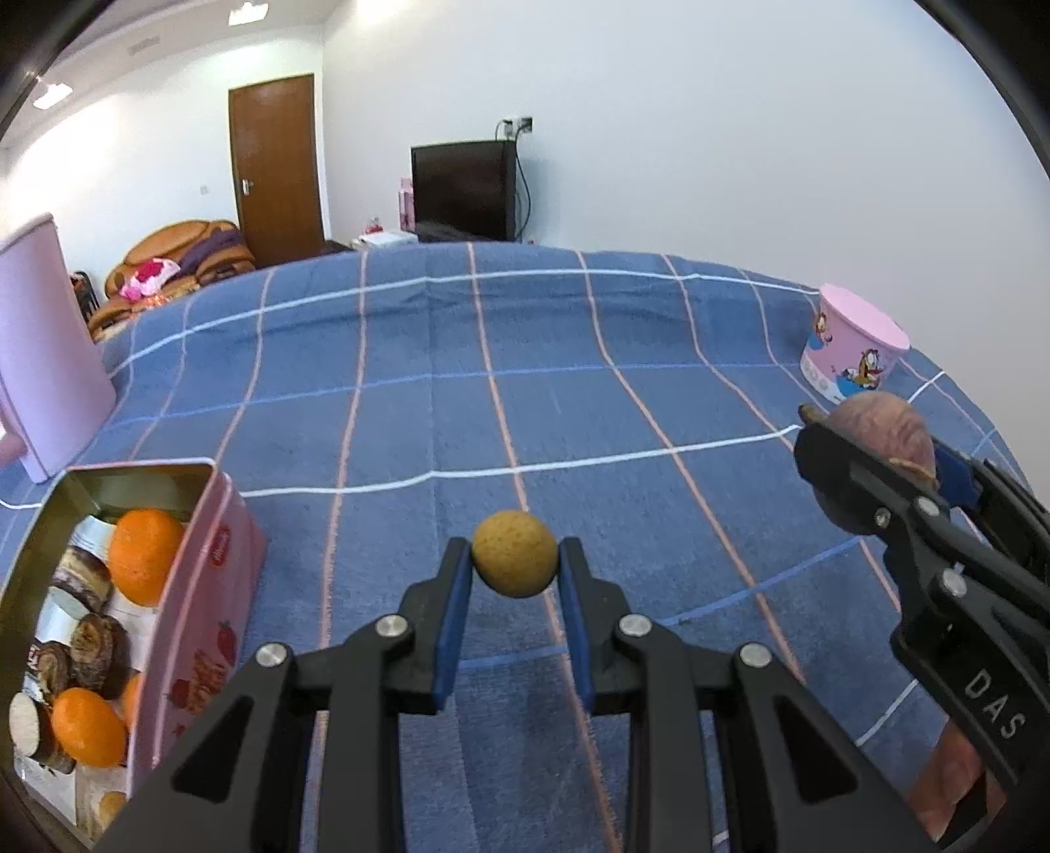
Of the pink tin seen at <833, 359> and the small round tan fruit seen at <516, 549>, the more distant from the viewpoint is the pink tin.
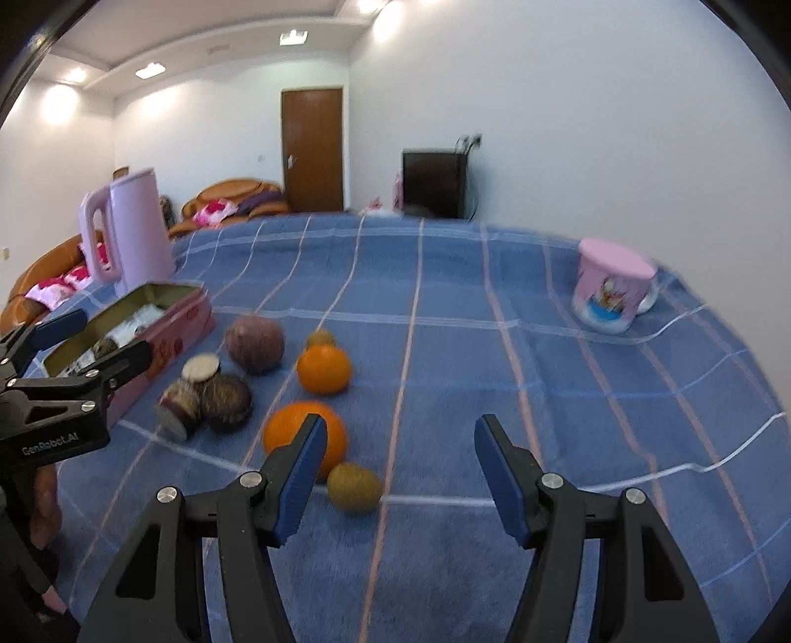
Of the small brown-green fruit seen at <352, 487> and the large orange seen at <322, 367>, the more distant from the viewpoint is the large orange.
